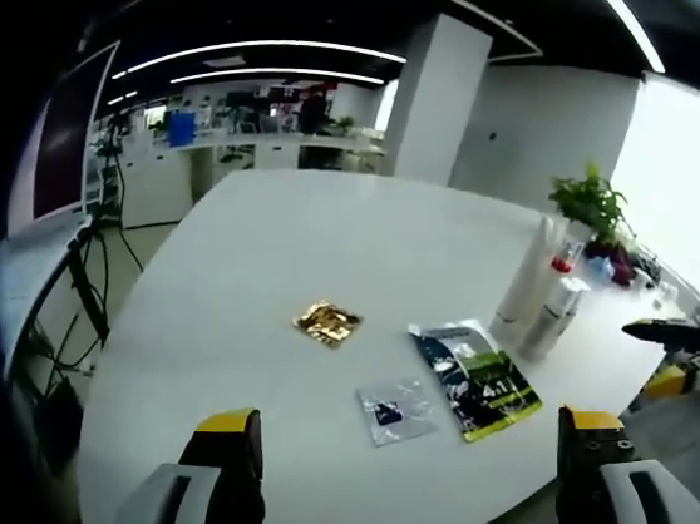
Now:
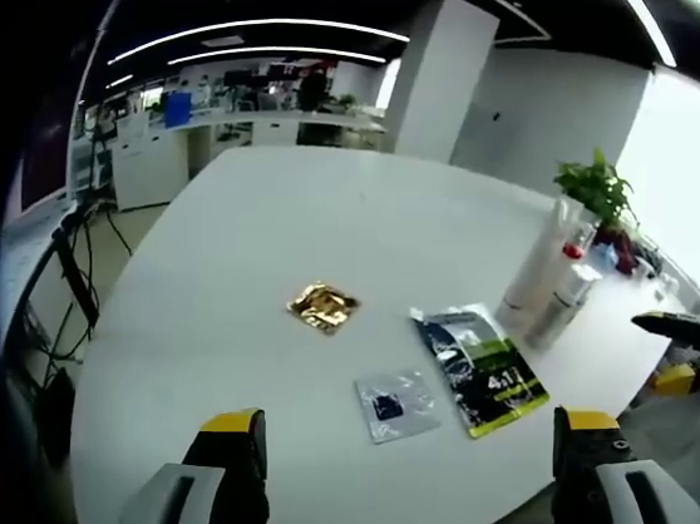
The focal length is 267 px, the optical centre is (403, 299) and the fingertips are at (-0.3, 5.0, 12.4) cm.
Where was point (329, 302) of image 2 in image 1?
[332, 319]
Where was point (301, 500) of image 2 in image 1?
[303, 501]
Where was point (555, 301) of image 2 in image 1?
[545, 313]
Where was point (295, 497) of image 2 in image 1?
[297, 498]
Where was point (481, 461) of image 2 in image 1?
[476, 464]
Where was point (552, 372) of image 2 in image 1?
[545, 381]
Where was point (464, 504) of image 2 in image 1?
[461, 503]
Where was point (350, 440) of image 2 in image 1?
[352, 444]
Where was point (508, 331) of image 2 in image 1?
[502, 343]
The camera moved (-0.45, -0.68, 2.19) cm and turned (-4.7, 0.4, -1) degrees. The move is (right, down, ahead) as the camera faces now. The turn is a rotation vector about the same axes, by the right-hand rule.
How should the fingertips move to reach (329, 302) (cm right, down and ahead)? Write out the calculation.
Match in image 1: (332, 319)
Lens distortion: small
Without the rotation = (332, 319) rotated by (4.7, -0.4, 1) degrees = (330, 296)
Shift in y = 296 - 302 = -6 px, too small to triangulate
Depth ~ 29.3 cm
Right of the camera ~ -8.4 cm
Down from the camera ~ 0.4 cm
Offset = (right, down, depth) - fingertips = (-8.4, 0.4, 29.3) - (-0.3, 5.0, 12.4) = (-8.1, -4.6, 16.9) cm
Would the fingertips close on that exact spot? no
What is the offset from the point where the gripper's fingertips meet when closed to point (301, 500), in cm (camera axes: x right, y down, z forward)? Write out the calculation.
Match in image 1: (303, 501)
Lens distortion: too large to triangulate
Depth ~ 13.8 cm
Right of the camera ~ -7.2 cm
Down from the camera ~ 14.3 cm
Offset = (right, down, depth) - fingertips = (-7.2, 14.3, 13.8) - (-0.3, 5.0, 12.4) = (-6.9, 9.3, 1.4) cm
Would the fingertips close on that exact spot? no
